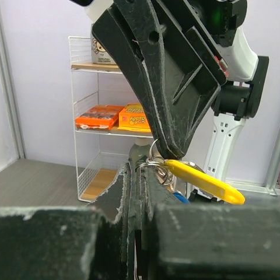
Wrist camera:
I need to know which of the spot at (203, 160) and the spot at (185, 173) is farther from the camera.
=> the spot at (203, 160)
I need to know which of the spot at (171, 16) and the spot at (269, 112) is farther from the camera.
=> the spot at (269, 112)
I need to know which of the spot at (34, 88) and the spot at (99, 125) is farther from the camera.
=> the spot at (34, 88)
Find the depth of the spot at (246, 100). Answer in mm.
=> 458 mm
